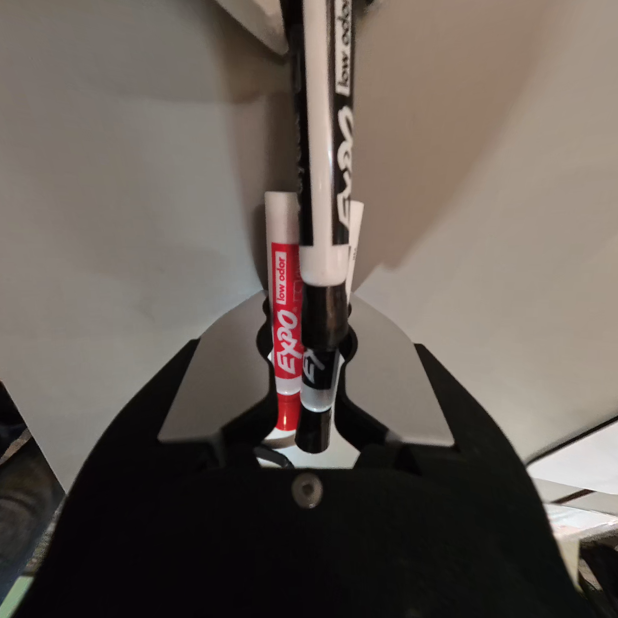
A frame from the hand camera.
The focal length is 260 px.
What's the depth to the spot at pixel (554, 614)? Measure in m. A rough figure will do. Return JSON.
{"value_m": 0.04}
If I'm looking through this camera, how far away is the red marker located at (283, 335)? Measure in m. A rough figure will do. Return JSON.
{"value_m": 0.12}
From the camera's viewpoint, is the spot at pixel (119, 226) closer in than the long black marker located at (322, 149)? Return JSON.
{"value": false}
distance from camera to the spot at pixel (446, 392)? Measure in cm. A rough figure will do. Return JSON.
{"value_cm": 8}
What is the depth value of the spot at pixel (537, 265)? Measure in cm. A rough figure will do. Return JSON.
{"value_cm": 13}
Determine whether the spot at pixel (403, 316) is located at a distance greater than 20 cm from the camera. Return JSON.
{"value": false}
